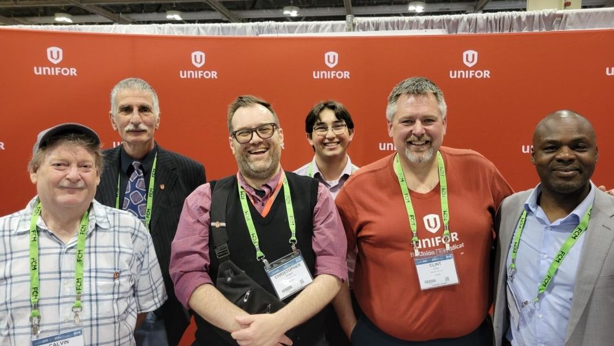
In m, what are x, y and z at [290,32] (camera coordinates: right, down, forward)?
(-0.17, -1.47, 3.89)

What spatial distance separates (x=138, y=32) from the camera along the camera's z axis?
12.5 ft

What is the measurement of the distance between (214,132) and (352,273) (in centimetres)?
184

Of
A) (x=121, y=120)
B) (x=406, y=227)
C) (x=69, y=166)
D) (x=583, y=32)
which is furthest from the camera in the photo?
(x=583, y=32)

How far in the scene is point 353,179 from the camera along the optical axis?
201cm

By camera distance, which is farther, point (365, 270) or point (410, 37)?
point (410, 37)

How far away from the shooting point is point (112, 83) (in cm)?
324

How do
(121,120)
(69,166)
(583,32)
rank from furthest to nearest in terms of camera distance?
(583,32) > (121,120) > (69,166)

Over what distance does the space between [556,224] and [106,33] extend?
138 inches

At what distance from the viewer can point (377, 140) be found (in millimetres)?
3240

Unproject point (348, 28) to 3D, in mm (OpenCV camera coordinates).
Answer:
(409, -1412, 3646)

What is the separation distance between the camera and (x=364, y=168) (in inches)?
81.3

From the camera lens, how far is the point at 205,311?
1.54 m

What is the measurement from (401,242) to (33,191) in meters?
3.16

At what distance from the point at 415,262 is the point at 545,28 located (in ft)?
10.4

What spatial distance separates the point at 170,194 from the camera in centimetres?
220

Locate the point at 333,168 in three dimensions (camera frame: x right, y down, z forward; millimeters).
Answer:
(191, -32, 2652)

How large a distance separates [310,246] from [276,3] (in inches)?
290

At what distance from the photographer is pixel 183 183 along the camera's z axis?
2.30 meters

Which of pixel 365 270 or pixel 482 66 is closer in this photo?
pixel 365 270

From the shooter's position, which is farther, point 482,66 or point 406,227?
point 482,66

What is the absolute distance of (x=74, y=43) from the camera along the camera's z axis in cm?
318

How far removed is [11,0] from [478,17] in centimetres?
842
